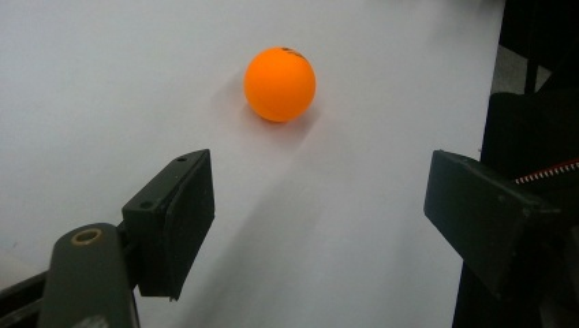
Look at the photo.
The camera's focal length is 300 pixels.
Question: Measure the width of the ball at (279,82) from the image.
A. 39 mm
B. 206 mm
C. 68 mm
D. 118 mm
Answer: A

